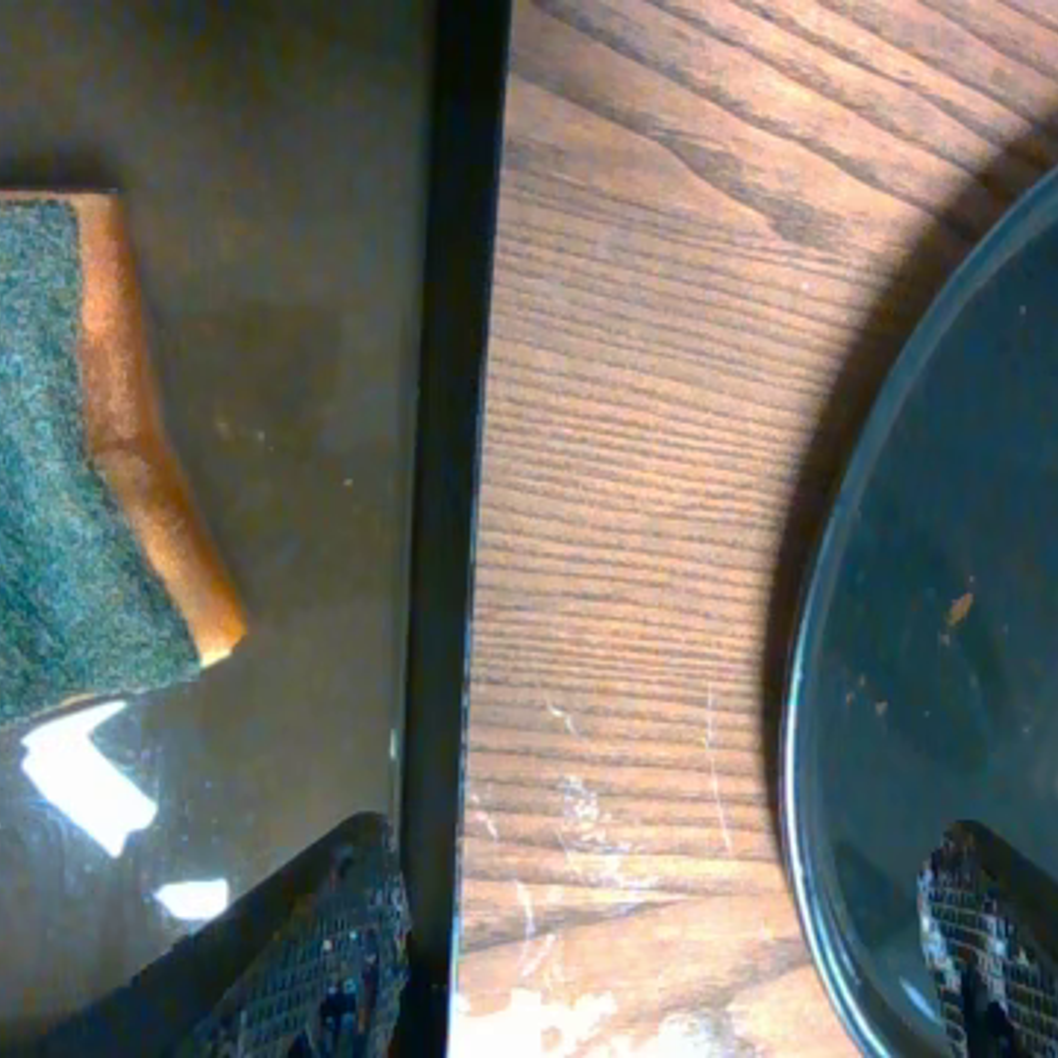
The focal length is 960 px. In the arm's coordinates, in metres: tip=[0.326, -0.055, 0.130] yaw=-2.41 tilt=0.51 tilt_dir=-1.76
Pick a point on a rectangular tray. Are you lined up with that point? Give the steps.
Rectangular tray: at (310, 177)
Spot straight below the gripper: (436, 609)
Gap right in the picture ≈ -0.020 m
Gap up in the picture ≈ 0.088 m
Picture right, in the arm's axes = (cos(yaw), sin(yaw)) = (cos(-2.41), sin(-2.41)) = (-0.744, -0.668)
Picture up, in the arm's axes = (-sin(yaw), cos(yaw)) = (0.668, -0.744)
Move = gap right · picture right + gap up · picture up = -0.020 · (-0.744, -0.668) + 0.088 · (0.668, -0.744) = (0.074, -0.052) m
Goal = tip + move = (0.326, -0.055) + (0.074, -0.052) = (0.400, -0.107) m
Length of the move = √(0.074² + (-0.052)²) = 0.090 m
Lined up (within 0.02 m)? 0.090 ≥ 0.02, so no
